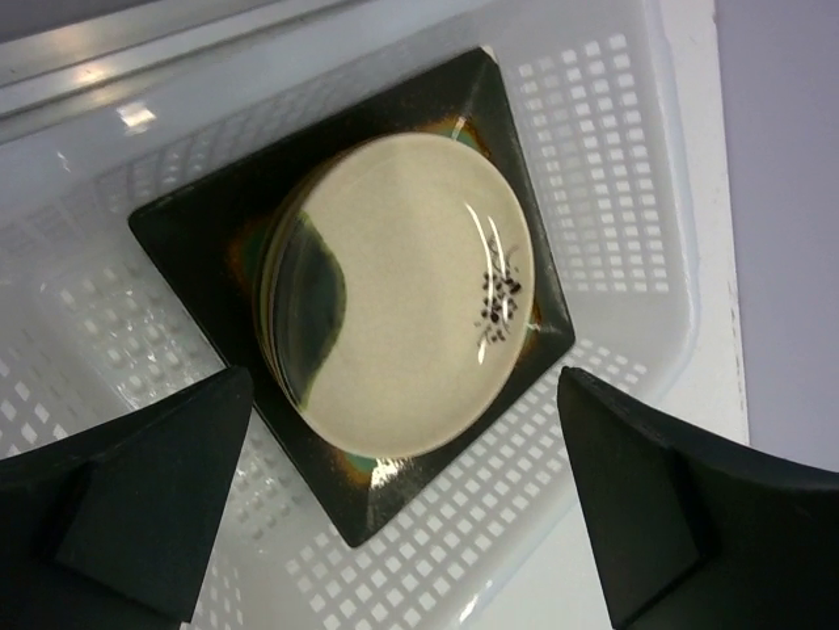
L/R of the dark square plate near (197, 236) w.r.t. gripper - left
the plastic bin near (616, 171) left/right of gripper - right
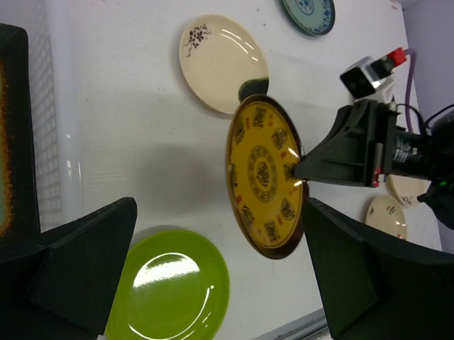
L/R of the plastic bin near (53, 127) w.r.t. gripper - left
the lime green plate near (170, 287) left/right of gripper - left
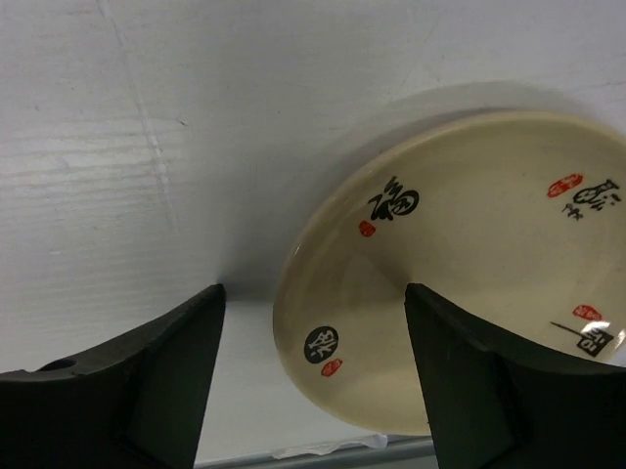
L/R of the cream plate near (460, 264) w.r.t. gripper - right
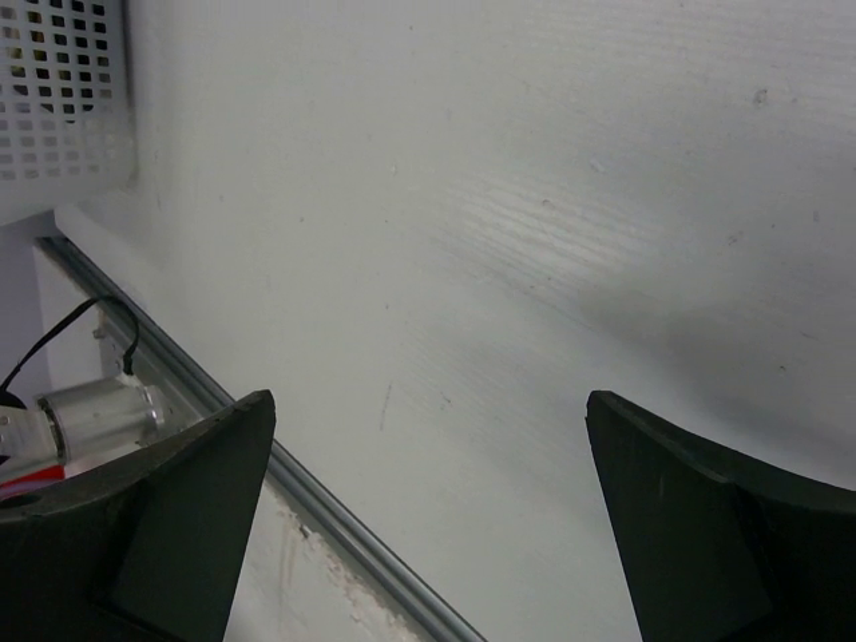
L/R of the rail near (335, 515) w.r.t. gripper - left
